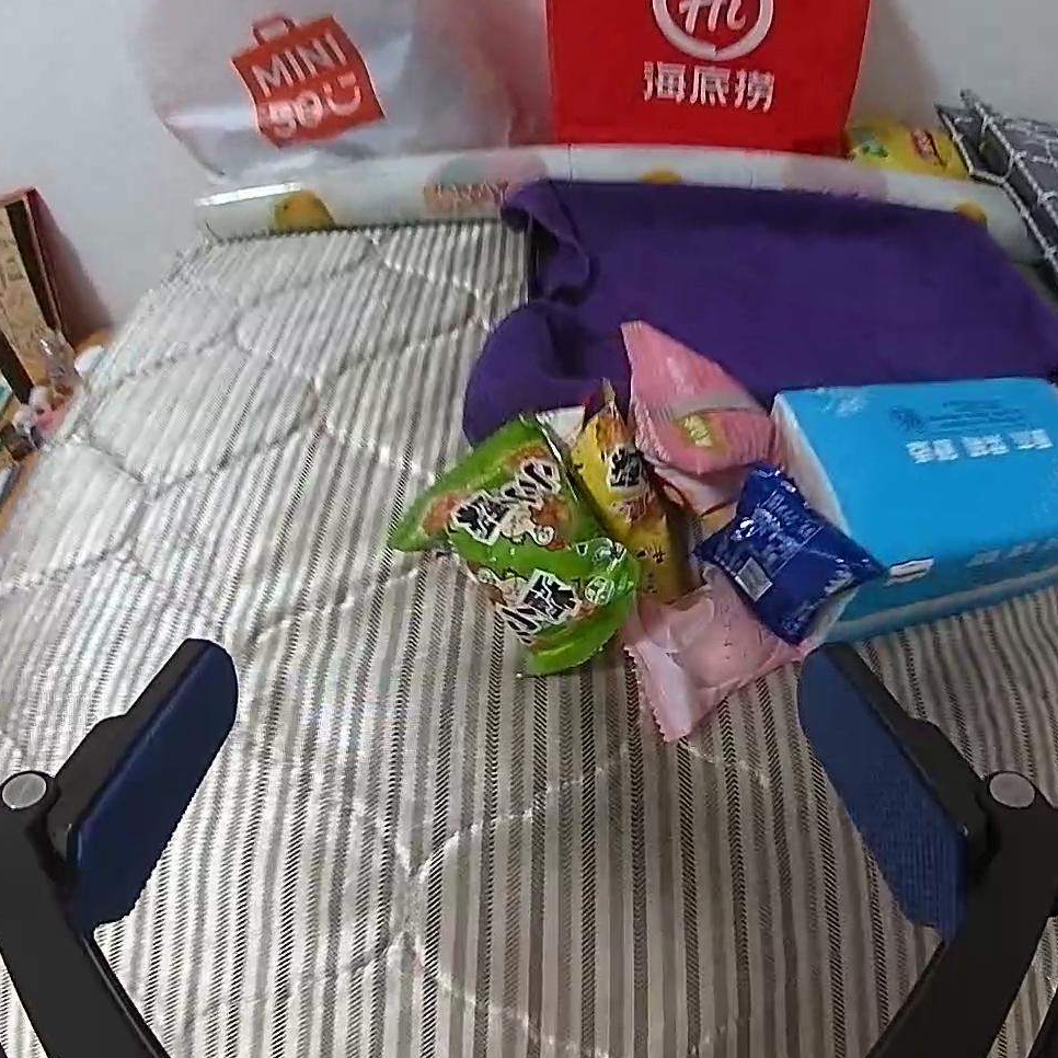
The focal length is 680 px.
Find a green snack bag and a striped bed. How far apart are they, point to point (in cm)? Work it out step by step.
Green snack bag: pixel (529, 542), depth ≈ 19.1 cm
Striped bed: pixel (332, 526), depth ≈ 28.0 cm
Offset across the image ≈ 8.3 cm
Depth offset = 28.0 - 19.1 = 8.9 cm
Total distance = √(offset across the image² + depth offset²) = √(8.3² + 8.9²) = 12.2 cm
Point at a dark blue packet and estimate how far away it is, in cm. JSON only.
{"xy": [786, 553], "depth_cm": 19.7}
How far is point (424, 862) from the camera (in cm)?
18.5
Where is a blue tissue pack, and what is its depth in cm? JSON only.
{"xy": [956, 498], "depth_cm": 20.1}
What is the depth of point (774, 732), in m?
0.209
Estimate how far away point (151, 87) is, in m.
0.395
